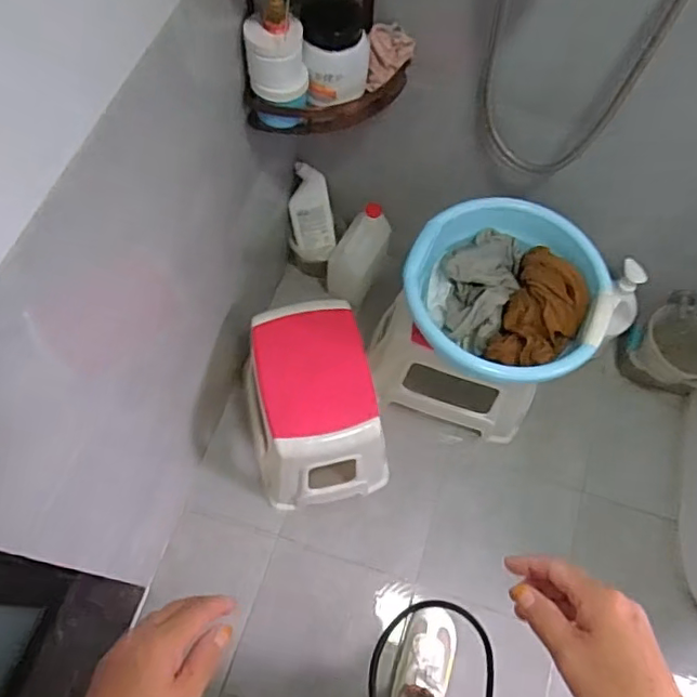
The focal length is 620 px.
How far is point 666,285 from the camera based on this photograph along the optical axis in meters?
1.345

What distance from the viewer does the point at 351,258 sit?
1.405 meters

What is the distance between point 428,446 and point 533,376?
17.40 inches

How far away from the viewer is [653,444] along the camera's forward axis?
1.448 metres

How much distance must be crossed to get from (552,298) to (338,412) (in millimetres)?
432

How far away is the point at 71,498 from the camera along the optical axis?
0.850 m

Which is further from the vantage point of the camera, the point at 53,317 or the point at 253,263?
the point at 253,263

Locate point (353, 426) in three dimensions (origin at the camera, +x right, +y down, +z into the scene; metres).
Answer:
(0.009, 0.143, 1.135)

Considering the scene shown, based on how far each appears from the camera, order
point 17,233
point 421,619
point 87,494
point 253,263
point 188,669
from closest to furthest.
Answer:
point 188,669 → point 17,233 → point 87,494 → point 421,619 → point 253,263

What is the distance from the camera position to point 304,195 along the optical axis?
1.404m

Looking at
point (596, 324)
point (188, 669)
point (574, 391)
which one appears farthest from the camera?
point (574, 391)

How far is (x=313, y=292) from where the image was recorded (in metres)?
1.546

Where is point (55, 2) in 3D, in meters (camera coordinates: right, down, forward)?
(-0.251, -0.297, 0.537)

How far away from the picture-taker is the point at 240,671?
1.230 meters

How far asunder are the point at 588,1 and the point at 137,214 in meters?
0.682

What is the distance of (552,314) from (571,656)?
2.455 ft

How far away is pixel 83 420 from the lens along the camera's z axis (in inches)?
32.22

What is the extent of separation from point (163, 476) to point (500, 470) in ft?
2.330

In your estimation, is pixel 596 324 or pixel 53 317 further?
pixel 596 324

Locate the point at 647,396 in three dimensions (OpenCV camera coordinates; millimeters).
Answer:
(709, 114, 1452)

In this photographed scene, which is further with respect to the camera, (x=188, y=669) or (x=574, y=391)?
(x=574, y=391)

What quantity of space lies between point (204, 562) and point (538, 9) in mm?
1157

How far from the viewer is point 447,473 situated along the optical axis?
1.389 metres
